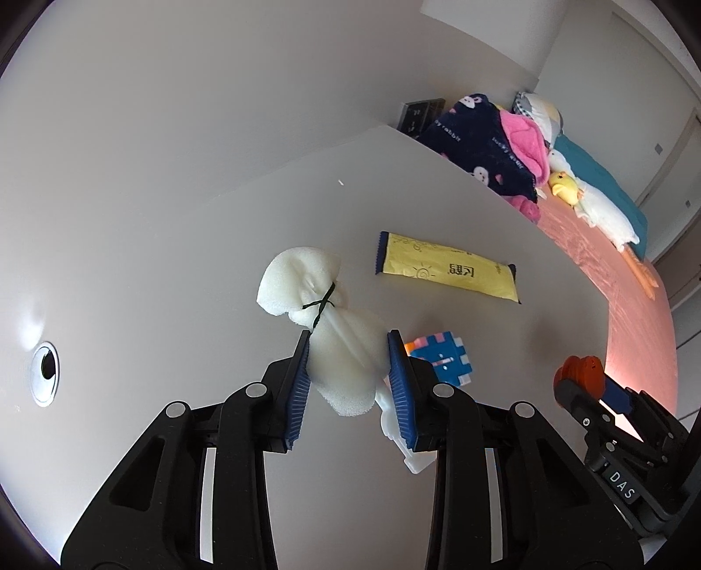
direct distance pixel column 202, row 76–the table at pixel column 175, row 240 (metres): 0.152
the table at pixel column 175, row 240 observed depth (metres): 0.215
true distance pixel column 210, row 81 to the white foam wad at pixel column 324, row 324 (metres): 0.212
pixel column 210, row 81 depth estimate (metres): 0.153
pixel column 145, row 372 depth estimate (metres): 0.150
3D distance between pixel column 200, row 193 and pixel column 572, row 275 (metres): 0.490
